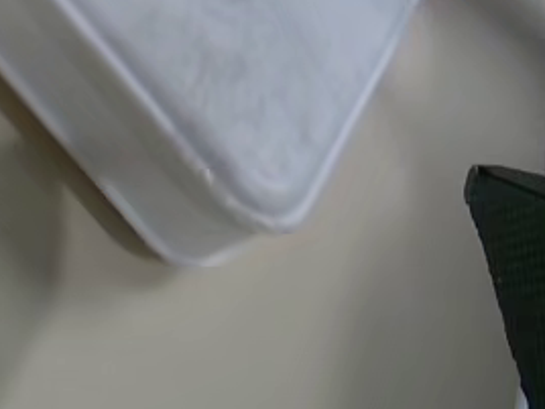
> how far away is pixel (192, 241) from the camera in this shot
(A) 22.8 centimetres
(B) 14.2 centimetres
(B)
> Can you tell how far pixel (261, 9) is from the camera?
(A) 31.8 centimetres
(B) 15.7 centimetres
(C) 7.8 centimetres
(B)
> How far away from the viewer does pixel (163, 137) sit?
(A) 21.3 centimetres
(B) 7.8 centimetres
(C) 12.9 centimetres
(C)
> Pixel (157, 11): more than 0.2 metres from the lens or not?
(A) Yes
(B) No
(B)
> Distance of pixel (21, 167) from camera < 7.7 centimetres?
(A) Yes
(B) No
(B)
